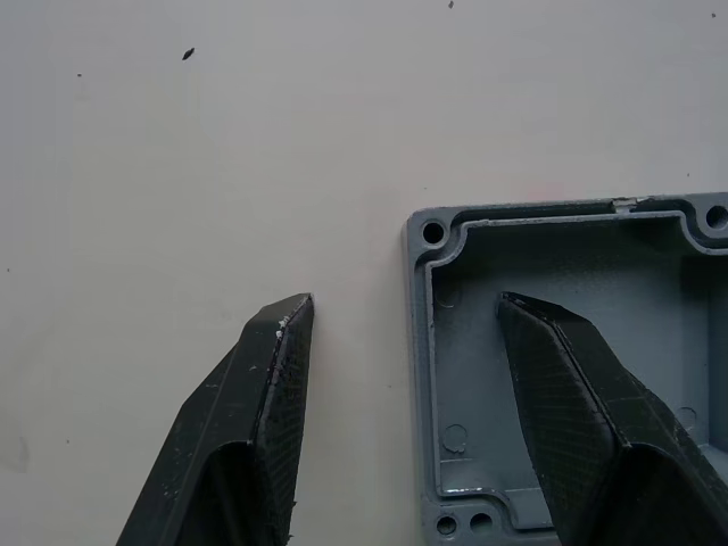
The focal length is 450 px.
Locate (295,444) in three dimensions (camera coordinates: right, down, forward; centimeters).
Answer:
(-1.2, 3.0, 7.8)

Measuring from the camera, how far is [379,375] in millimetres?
107

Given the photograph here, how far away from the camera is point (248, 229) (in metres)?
0.106

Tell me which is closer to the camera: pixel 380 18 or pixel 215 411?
pixel 215 411

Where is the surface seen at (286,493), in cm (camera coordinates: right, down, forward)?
(-1.2, 3.5, 7.0)

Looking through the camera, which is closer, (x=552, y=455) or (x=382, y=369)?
(x=552, y=455)

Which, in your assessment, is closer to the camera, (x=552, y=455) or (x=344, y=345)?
(x=552, y=455)

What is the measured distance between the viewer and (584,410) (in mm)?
63

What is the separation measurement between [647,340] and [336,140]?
0.086 m

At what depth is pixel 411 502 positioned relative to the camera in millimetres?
107

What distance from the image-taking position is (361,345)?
0.352 ft

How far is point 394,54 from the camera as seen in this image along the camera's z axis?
105 millimetres

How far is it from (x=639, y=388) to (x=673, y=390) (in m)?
0.052

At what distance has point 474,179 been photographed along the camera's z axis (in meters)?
0.108

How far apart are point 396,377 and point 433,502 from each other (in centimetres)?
2.8

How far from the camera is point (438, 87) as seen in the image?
10.6 centimetres

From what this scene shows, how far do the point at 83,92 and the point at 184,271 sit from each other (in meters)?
0.050

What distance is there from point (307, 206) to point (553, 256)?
5.7cm

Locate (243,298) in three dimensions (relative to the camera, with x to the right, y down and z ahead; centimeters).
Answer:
(-2.9, 0.6, 10.7)

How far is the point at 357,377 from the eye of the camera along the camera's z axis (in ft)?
0.351
